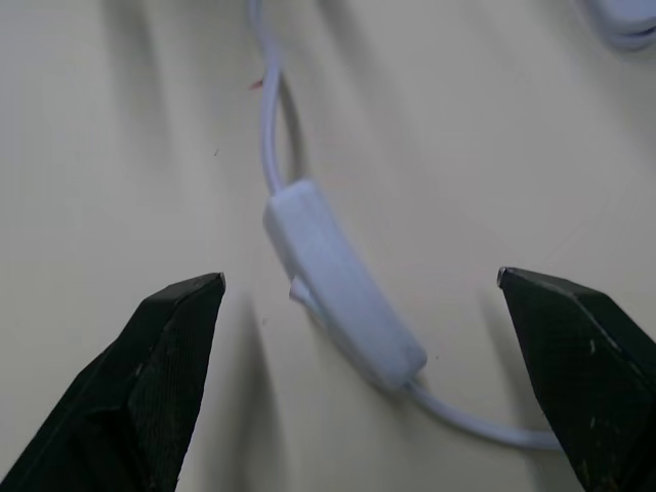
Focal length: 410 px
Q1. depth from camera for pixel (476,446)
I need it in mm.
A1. 109 millimeters

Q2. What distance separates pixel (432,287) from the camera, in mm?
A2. 125 millimeters

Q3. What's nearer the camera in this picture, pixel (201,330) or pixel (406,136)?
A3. pixel (201,330)

